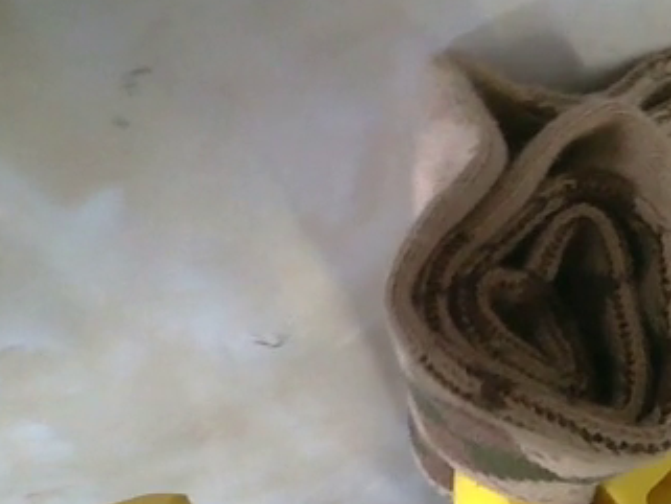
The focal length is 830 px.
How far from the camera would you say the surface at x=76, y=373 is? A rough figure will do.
~12cm
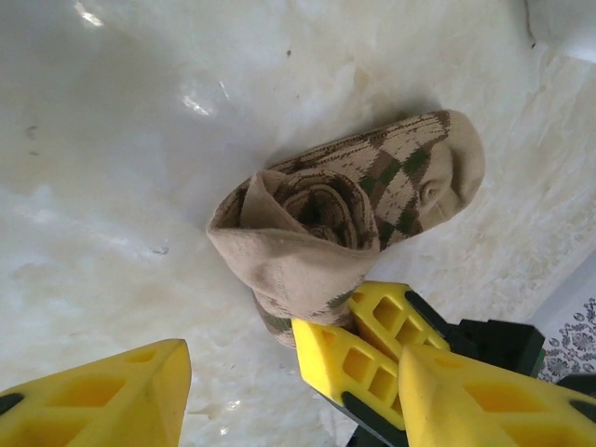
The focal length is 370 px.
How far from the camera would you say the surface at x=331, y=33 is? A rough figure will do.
~13cm
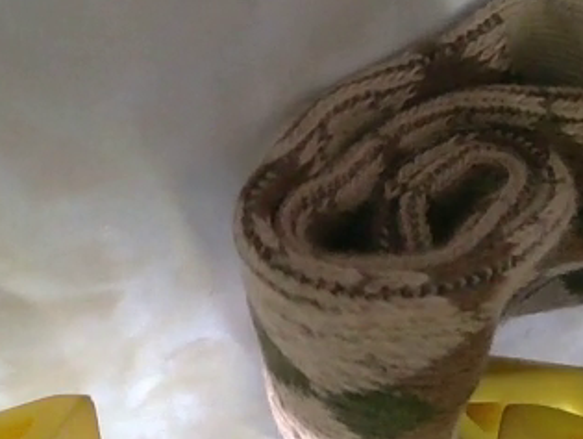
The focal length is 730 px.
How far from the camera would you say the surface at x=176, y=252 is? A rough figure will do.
~10cm
